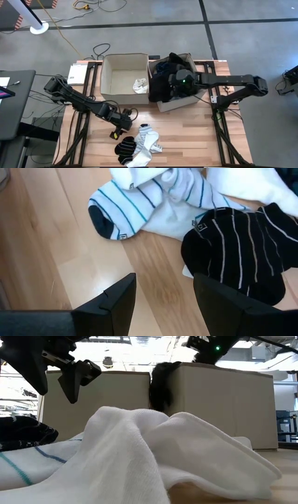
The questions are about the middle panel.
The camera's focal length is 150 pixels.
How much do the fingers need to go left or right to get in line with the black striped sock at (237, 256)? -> Right 8.4 centimetres.
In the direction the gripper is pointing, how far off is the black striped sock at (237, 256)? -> 5.5 centimetres.
